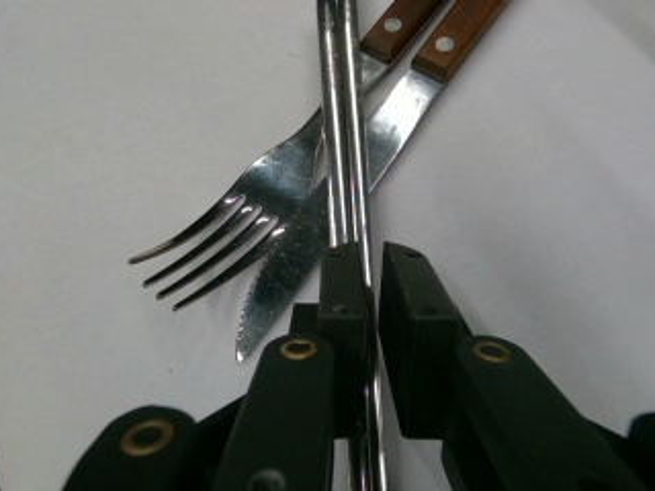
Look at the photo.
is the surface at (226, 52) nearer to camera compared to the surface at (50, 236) Nope.
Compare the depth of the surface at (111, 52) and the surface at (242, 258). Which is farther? surface at (111, 52)
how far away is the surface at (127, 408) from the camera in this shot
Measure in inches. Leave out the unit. 4.7
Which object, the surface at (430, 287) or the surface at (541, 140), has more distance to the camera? surface at (541, 140)
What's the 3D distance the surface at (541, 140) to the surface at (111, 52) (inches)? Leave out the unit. 6.2
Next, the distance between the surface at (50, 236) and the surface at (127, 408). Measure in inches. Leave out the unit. 2.4
